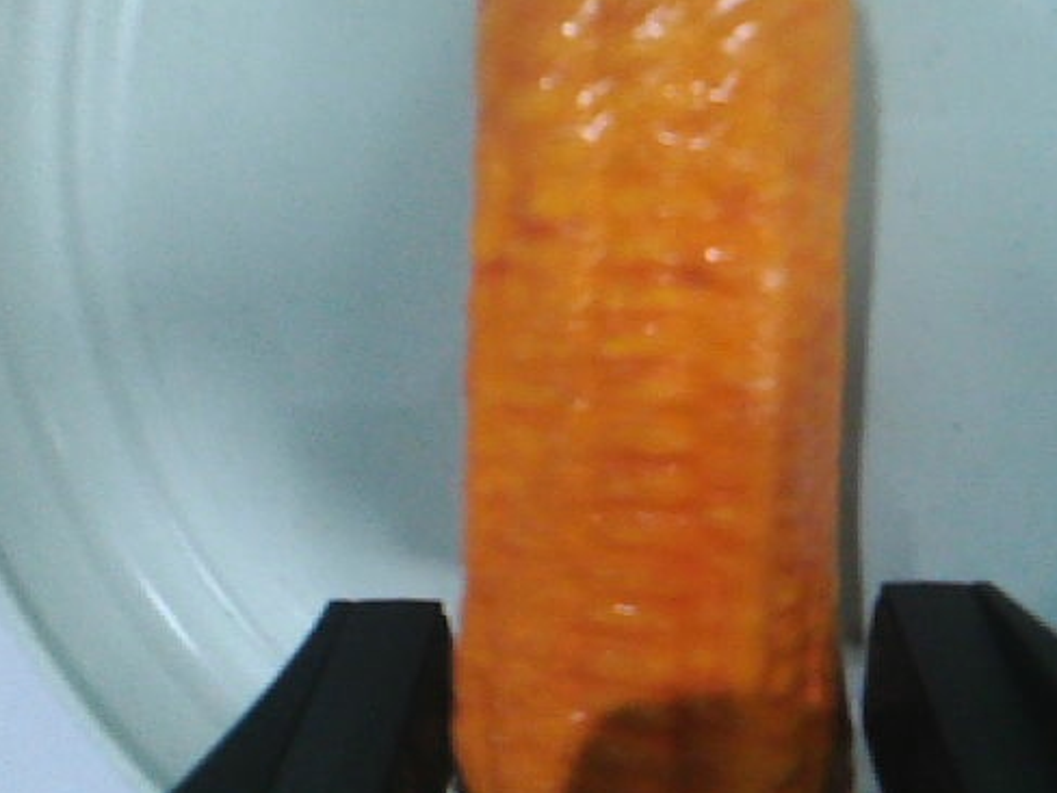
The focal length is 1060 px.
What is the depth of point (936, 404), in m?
0.125
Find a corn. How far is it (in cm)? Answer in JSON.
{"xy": [650, 430], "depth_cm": 9.2}
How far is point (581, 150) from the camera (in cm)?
9.3
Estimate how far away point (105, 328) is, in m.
0.151
